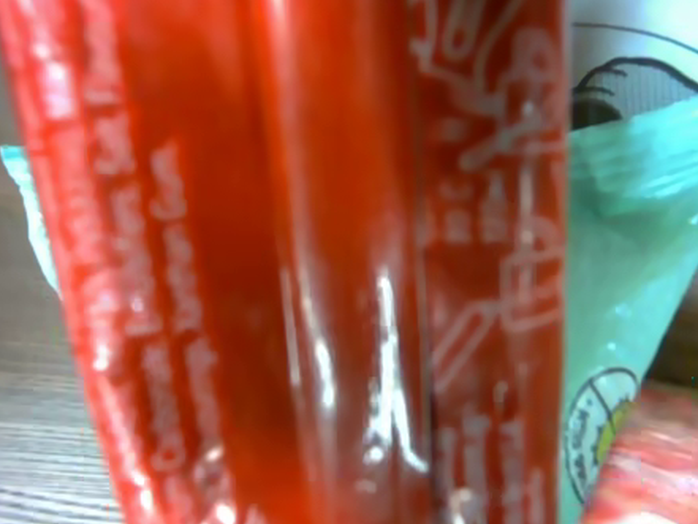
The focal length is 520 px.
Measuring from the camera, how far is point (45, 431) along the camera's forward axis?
0.772 feet

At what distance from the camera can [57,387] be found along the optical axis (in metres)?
0.233

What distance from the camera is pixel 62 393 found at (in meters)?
0.233

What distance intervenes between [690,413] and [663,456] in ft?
0.065

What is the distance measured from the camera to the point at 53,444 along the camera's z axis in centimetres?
23.6

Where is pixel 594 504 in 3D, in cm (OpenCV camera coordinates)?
(9.8, 9.7, 19.7)

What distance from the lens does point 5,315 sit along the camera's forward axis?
0.761 ft

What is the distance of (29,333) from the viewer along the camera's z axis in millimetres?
232

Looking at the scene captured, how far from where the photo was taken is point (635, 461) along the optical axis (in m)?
0.194

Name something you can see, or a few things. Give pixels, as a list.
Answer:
- glossy red wrapper (292, 257)

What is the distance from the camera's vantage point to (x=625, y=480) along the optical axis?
195 millimetres

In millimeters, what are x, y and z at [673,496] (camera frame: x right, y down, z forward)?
(129, 93, 193)
